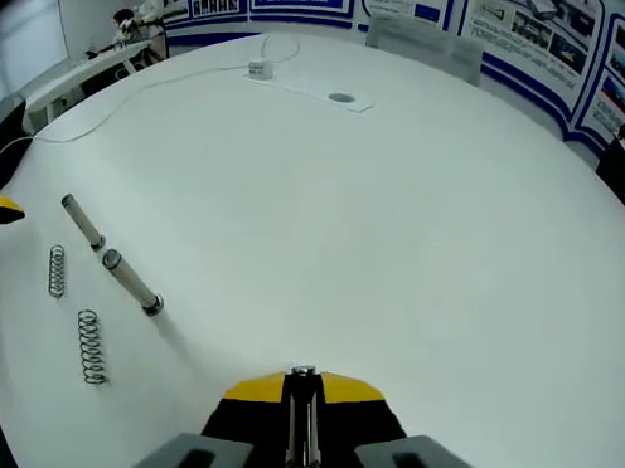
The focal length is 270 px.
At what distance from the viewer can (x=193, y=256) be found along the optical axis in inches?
7.13

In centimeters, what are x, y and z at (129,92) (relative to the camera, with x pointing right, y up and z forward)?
(-41.7, 33.6, 44.0)

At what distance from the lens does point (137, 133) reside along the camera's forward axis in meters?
0.300

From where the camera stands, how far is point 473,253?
20.1 centimetres

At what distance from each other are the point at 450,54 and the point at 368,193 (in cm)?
89.1

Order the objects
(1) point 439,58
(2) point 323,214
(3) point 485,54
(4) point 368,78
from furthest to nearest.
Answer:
1. (3) point 485,54
2. (1) point 439,58
3. (4) point 368,78
4. (2) point 323,214

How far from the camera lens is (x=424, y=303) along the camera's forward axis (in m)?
0.169

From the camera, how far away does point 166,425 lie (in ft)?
0.345

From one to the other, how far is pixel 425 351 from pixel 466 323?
1.66 inches

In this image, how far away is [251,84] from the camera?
409 mm

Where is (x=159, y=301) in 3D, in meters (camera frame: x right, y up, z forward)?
(-0.103, -0.044, 0.154)

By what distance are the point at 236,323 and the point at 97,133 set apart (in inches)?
16.57

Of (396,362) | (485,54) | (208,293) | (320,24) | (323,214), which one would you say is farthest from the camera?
(320,24)

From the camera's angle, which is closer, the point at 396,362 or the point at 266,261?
the point at 396,362

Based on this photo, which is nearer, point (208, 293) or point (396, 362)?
point (396, 362)

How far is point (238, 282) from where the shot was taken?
171 mm

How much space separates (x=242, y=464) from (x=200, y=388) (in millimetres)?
102

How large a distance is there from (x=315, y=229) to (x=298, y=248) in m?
0.023

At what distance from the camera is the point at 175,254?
0.180 meters

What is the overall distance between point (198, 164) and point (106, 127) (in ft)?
0.883

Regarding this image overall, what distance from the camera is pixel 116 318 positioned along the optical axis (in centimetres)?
14.2

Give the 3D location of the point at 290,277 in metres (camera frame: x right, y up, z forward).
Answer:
(-0.015, -0.029, 0.176)

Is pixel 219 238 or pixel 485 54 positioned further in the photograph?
pixel 485 54
